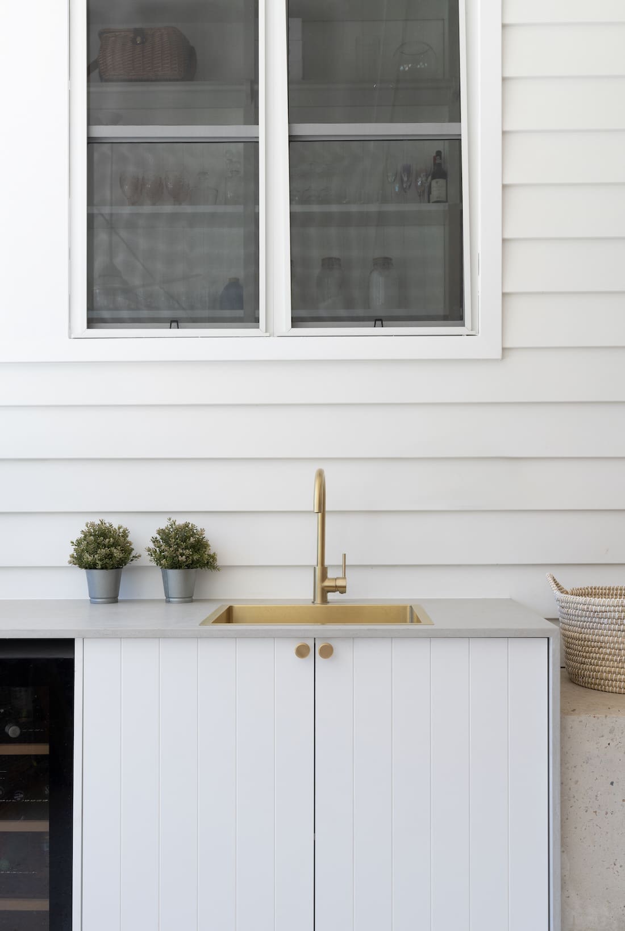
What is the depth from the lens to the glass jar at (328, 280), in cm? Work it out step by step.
Edge pixels: (328, 256), (331, 310)
Real size across the line of sight ≈ 15.0 cm
Size in the image = sqrt((331 - 328)^2 + (310 - 256)^2) = 54 px
Focal length ≈ 720 px
Distance = focal length * real size / size in the image = 720 * 15.0 / 54 = 200.0 cm
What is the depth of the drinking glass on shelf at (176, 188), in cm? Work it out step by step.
Edge pixels: (177, 175), (177, 205)
Real size across the line of sight ≈ 8.7 cm
Size in the image = 205 - 175 = 30 px
Distance = focal length * real size / size in the image = 720 * 8.7 / 30 = 208.8 cm
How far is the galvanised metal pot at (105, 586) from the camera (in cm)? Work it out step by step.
Edge pixels: (84, 573), (122, 573)
Real size across the line of sight ≈ 9.8 cm
Size in the image = 122 - 84 = 38 px
Distance = focal length * real size / size in the image = 720 * 9.8 / 38 = 185.7 cm
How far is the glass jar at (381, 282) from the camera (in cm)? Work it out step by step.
Edge pixels: (384, 256), (383, 315)
Real size across the line of sight ≈ 16.6 cm
Size in the image = sqrt((384 - 383)^2 + (315 - 256)^2) = 59 px
Distance = focal length * real size / size in the image = 720 * 16.6 / 59 = 202.6 cm
